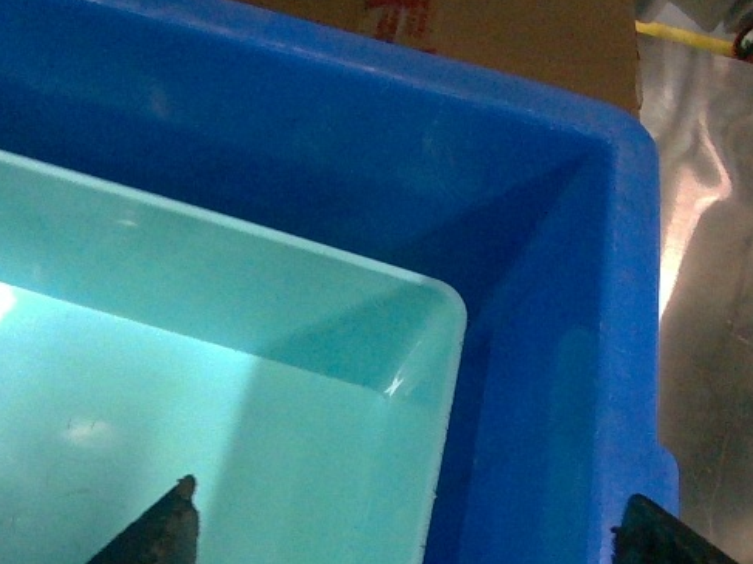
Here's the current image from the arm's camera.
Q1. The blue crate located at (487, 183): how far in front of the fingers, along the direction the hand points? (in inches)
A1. 5.8 inches

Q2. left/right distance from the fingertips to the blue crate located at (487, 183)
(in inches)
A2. 1.5 inches to the right

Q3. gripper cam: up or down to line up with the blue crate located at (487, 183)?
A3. up

